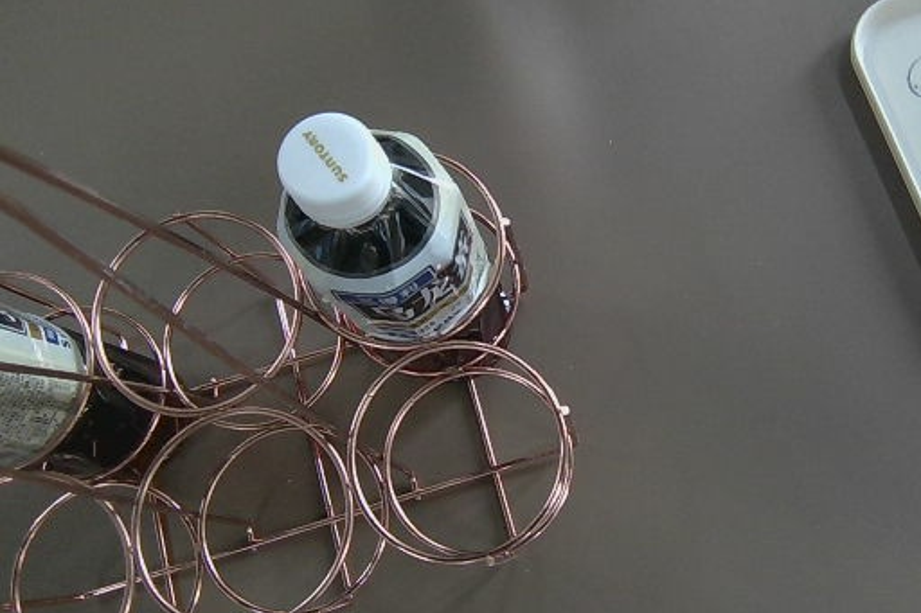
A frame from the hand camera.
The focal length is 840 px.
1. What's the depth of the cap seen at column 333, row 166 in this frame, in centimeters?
That's 24 cm.
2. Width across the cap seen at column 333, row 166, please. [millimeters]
It measures about 30 mm.
